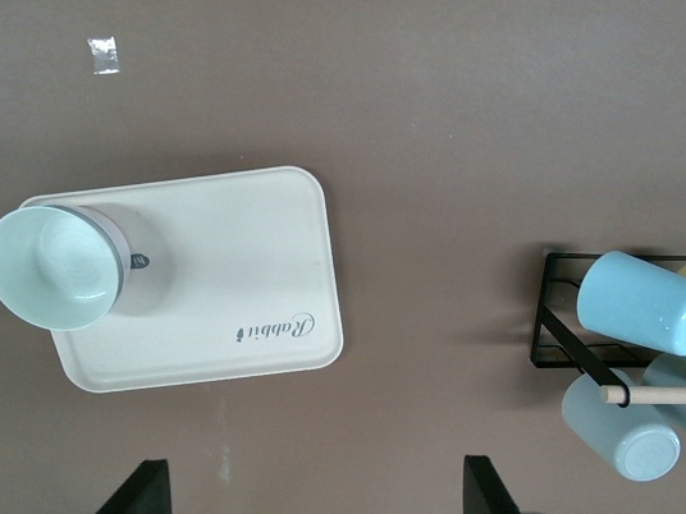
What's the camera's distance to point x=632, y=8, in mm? About 449 mm
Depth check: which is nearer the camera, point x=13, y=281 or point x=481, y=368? Point x=13, y=281
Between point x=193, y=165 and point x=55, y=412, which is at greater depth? Point x=55, y=412
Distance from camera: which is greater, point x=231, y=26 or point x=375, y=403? Point x=375, y=403
